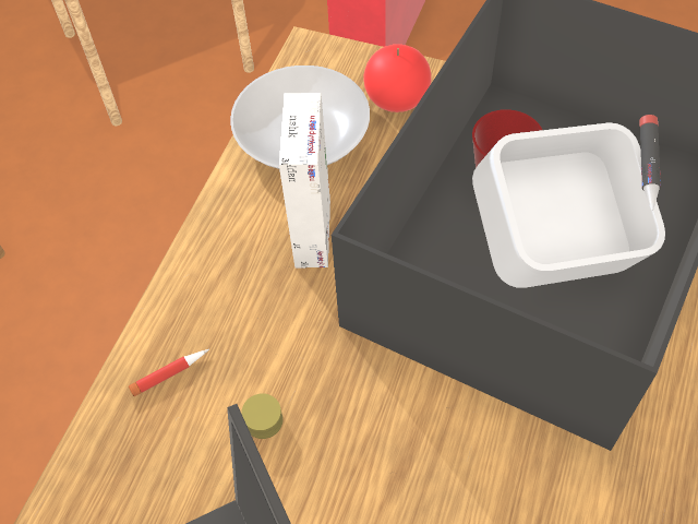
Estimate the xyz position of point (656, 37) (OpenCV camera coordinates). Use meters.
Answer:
(0.330, -0.241, 0.938)

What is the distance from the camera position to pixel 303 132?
2.763ft

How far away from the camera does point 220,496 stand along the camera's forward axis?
83.3 cm

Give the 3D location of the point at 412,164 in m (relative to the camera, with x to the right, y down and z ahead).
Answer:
(0.068, -0.103, 0.926)

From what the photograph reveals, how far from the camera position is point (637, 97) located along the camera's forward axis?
39.89 inches

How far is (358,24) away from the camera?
7.077ft

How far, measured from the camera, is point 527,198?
3.039 feet

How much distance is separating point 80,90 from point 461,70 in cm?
164.2

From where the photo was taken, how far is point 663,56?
95.1 centimetres

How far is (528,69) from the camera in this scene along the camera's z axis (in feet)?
3.48

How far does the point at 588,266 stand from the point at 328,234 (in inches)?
11.45

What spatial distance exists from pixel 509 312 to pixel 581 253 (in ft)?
0.71

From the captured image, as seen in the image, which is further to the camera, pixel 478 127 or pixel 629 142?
pixel 478 127

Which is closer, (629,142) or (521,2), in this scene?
(629,142)

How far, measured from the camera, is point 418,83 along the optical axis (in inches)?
41.02

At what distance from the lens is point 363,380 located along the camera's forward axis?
0.90 m

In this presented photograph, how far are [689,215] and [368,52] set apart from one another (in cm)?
45.5

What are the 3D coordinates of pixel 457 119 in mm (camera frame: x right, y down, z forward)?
(127, -167, 1026)

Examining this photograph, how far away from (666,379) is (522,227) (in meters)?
0.21

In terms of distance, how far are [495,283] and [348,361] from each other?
7.25 inches
